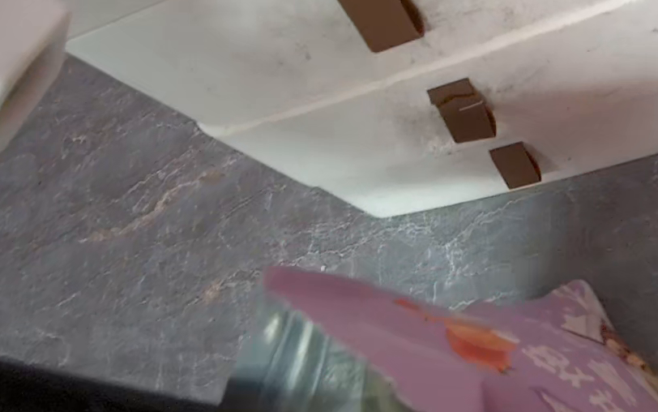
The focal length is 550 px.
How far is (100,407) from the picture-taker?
0.399 ft

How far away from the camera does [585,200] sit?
316 millimetres

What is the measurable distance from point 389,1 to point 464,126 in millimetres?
86

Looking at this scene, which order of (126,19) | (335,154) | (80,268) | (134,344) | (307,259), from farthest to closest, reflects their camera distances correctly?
(80,268)
(134,344)
(307,259)
(335,154)
(126,19)

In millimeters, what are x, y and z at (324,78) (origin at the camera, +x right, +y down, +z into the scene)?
(0, -52, 242)

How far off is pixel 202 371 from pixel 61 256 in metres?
0.227

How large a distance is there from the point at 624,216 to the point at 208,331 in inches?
12.75

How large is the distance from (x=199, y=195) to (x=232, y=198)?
0.130 feet

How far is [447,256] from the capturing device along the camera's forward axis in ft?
1.199

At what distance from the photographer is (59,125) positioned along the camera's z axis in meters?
0.701

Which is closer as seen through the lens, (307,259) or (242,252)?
(307,259)

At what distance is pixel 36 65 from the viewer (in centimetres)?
13.4

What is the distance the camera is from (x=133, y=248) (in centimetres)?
55.9

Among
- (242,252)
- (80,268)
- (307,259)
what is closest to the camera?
(307,259)

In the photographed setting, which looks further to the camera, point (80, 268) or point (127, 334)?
point (80, 268)

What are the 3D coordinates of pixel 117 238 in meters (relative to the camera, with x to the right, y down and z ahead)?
(-0.181, 0.023, 0.577)

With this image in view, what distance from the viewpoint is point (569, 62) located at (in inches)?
8.48

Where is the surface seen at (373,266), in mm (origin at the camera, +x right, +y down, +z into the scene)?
(35, 39, 399)

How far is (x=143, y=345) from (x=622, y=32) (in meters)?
0.439

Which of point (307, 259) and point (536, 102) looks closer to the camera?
point (536, 102)

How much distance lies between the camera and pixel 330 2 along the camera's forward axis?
0.196m

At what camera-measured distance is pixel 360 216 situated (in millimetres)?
420

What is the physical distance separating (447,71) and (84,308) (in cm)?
44.8
